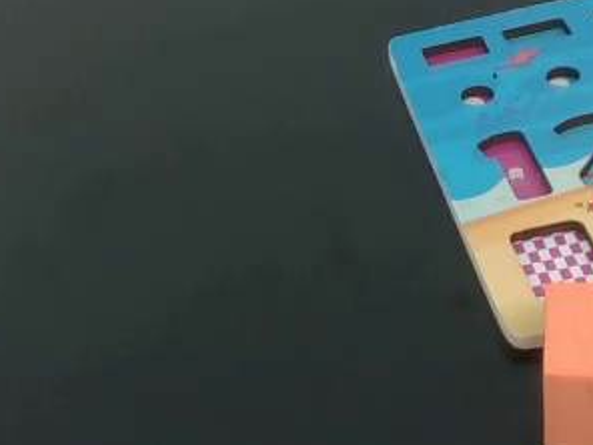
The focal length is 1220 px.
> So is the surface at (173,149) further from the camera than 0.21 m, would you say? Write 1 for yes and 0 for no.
1
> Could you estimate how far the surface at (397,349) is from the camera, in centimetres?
36.7 cm
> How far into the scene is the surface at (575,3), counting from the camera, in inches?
19.7 in
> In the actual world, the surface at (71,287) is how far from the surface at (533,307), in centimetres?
15.6 cm
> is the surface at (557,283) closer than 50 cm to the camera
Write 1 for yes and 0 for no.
1
